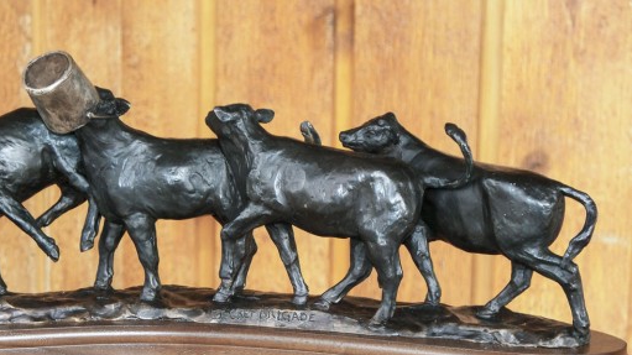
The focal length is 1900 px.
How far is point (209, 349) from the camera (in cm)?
94.1
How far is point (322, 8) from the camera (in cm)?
119.6
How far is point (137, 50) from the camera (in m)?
1.228
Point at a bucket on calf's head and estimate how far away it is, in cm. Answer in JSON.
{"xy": [59, 92], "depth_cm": 95.0}
